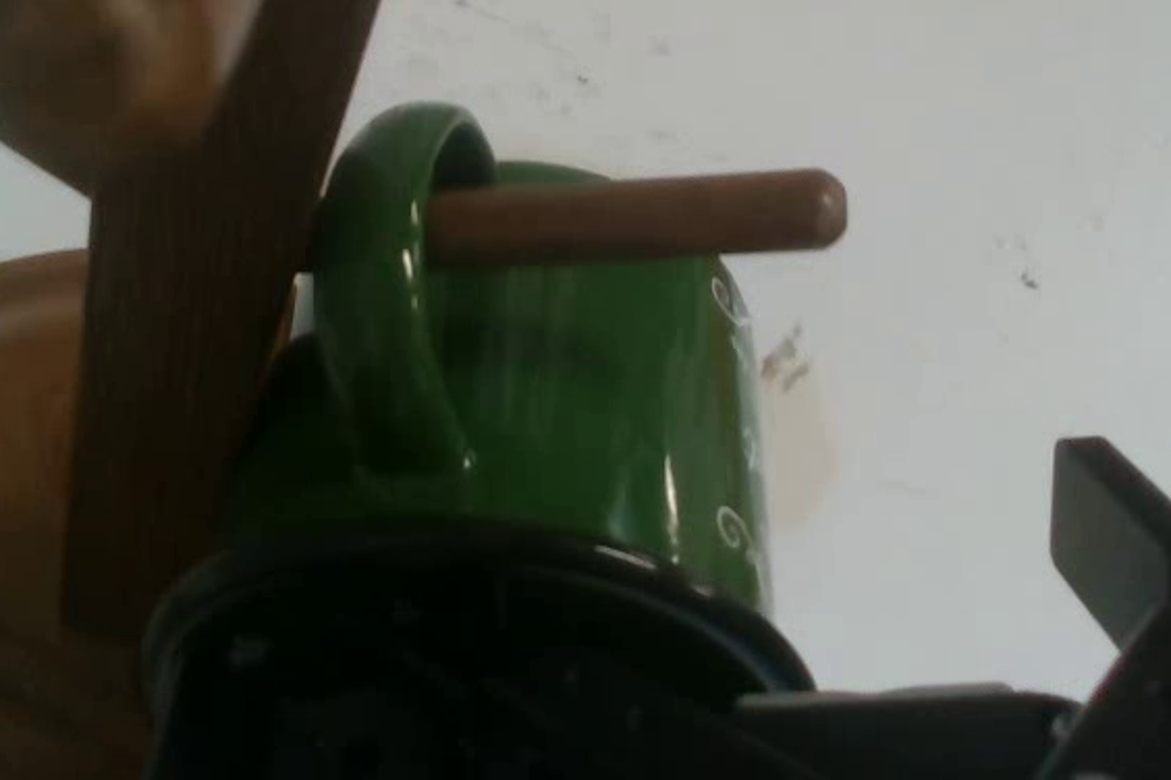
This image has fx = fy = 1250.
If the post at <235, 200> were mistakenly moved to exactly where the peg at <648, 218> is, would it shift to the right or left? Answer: right
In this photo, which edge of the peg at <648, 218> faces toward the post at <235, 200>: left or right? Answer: left
